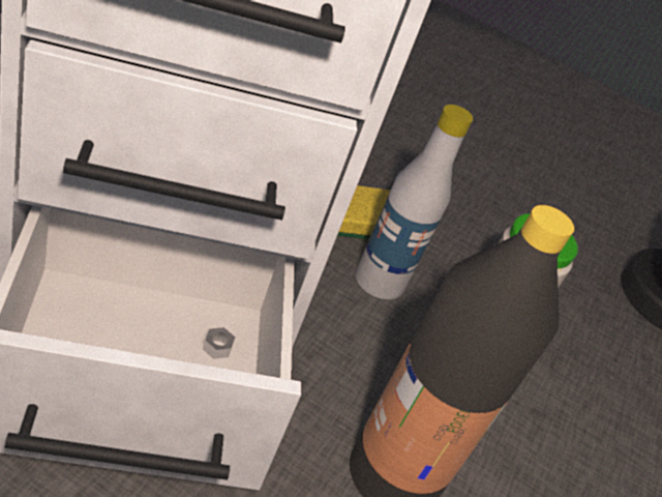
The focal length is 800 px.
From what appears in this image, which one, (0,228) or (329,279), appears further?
(329,279)

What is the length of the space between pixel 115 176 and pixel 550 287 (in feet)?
1.015

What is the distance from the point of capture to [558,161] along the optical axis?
1.238 m

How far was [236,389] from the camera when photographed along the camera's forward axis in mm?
570

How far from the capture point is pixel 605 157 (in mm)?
1292

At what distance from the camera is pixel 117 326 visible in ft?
2.419

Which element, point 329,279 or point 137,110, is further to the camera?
point 329,279

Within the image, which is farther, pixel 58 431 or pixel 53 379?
pixel 58 431

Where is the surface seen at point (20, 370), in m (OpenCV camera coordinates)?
(-0.214, 0.084, 0.552)

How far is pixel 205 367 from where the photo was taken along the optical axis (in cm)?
56.7

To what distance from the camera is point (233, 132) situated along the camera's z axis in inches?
22.59

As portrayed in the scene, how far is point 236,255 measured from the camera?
753mm

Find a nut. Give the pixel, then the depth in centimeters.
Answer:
(221, 338), 75.6 centimeters

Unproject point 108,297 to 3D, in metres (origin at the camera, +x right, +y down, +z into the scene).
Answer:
(-0.211, 0.047, 0.759)

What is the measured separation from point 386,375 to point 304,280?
176 millimetres

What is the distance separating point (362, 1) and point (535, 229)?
0.605 feet

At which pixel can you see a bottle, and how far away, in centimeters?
(413, 210), 81.0 centimeters

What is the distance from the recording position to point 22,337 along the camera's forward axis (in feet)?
1.775

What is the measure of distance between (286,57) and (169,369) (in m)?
0.228
